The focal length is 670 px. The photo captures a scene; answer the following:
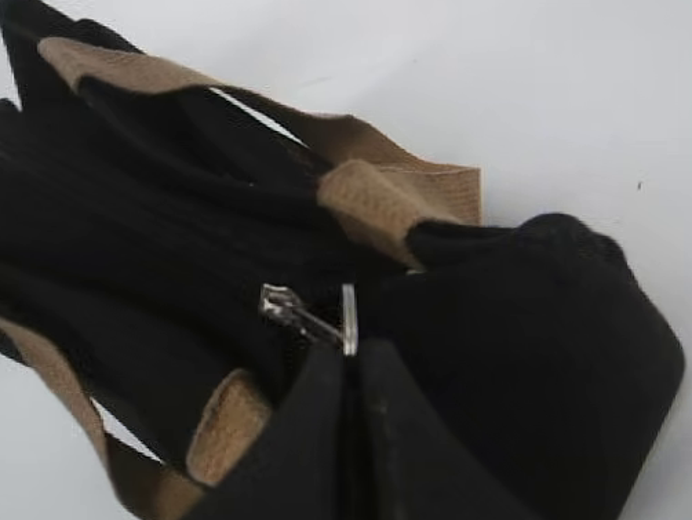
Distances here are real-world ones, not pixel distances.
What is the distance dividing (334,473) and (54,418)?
35.3 centimetres

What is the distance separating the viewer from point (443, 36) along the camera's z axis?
1.208 ft

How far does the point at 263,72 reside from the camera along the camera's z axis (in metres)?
0.411

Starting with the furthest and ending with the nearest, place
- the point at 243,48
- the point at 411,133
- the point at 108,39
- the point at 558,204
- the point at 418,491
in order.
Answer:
the point at 243,48
the point at 411,133
the point at 558,204
the point at 108,39
the point at 418,491

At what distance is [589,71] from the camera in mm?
327

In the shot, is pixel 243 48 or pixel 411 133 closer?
pixel 411 133

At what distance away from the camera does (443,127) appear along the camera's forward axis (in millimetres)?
349

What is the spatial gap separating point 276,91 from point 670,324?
249mm

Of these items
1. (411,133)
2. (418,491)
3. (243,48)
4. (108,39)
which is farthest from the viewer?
(243,48)

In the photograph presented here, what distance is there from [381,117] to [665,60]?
0.141 metres

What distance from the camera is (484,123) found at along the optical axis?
34.0 centimetres

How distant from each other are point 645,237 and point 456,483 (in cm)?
24.7

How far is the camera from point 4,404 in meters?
0.406

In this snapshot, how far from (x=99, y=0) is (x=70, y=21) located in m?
0.282

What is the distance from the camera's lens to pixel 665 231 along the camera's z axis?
0.289m

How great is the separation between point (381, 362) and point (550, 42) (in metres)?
0.282

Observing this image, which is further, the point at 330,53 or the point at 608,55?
the point at 330,53

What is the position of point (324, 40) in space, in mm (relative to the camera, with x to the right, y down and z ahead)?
(-13, -129, 400)

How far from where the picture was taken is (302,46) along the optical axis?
0.406m

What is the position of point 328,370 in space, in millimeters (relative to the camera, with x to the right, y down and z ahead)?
(-3, 17, 105)

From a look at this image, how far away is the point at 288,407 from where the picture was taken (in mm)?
94

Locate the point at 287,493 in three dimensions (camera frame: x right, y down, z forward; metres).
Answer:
(-0.006, 0.026, 0.075)

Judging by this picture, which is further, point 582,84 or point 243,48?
point 243,48
